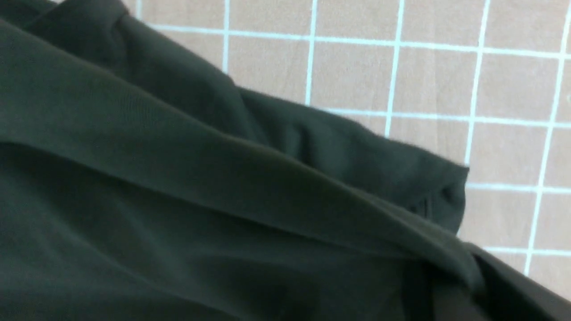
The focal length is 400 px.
- the point at <124, 295> distance from lens: 0.20 meters
- the point at <519, 41> depth estimate: 0.22 meters
- camera range to the point at <475, 146>: 0.24 meters
- the point at <514, 35> z-depth: 0.22 meters
- distance between the point at <514, 35> and the point at <28, 246>: 0.27 meters
- the point at <271, 61> z distance from camera: 0.23 meters
